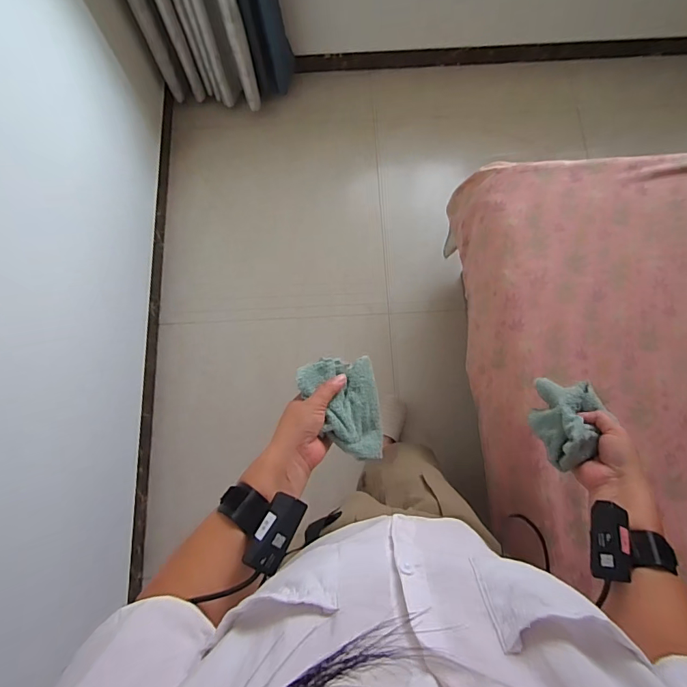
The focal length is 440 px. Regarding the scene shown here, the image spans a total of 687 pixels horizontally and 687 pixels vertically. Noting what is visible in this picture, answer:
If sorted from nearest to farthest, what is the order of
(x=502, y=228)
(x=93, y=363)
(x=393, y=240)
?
(x=502, y=228) < (x=93, y=363) < (x=393, y=240)

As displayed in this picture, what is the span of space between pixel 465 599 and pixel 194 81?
6.518 feet

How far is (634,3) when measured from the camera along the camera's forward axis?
162.5cm

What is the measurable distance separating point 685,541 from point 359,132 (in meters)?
1.751

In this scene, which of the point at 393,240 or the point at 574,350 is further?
the point at 393,240

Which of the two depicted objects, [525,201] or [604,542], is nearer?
[604,542]

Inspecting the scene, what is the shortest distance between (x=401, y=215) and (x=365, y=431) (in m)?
1.334

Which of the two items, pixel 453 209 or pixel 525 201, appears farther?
pixel 453 209

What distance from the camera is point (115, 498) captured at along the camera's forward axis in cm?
131.6

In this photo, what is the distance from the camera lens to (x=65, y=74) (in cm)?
111.0

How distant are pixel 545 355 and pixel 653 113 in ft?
5.251

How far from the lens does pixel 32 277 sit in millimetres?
1040

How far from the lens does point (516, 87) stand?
1.863m

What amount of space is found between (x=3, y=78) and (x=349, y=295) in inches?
43.34

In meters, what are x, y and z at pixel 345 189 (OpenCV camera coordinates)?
(0.010, -0.625, 1.770)

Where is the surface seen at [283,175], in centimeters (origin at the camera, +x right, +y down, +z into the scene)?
(-24.9, -69.4, 179.9)

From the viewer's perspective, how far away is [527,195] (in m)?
1.052

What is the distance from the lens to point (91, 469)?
1268 millimetres

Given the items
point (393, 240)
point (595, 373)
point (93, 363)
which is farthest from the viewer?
point (393, 240)

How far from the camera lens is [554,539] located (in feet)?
2.797

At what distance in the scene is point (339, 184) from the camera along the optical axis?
5.845ft

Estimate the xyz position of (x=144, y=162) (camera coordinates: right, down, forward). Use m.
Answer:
(-0.695, -0.631, 1.523)

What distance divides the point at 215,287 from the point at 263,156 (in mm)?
598
